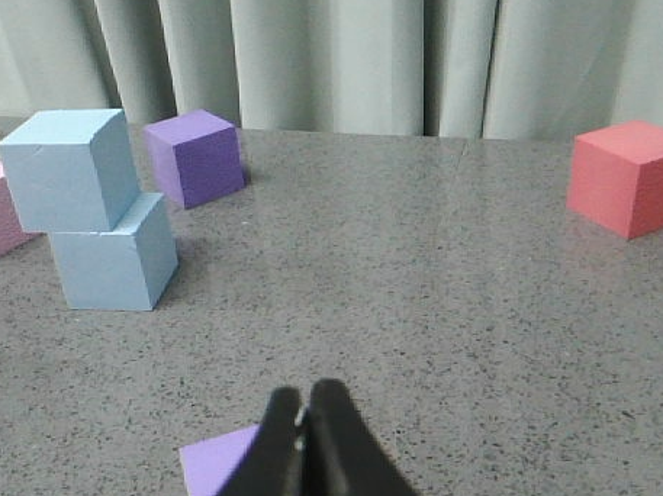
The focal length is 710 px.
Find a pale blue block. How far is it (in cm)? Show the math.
Pixel: (70, 173)
Edges: (8, 184), (131, 159)
Size in the image = √((131 − 8)² + (184 − 159)²) = 126 px
Real size ≈ 7.7 cm
Distance from the camera = focal length × real size ÷ size in the image = 710 × 7.7 ÷ 126 = 43.4 cm
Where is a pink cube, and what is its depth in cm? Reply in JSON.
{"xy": [634, 168], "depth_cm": 48.9}
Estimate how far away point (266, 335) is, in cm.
45.0
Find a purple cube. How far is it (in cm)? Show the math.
Pixel: (192, 147)
Edges: (183, 115), (209, 200)
Size in the image = √((209 − 183)² + (200 − 115)²) = 89 px
Real size ≈ 7.8 cm
Distance from the camera = focal length × real size ÷ size in the image = 710 × 7.8 ÷ 89 = 62.2 cm
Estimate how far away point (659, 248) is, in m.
0.50
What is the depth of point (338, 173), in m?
0.65
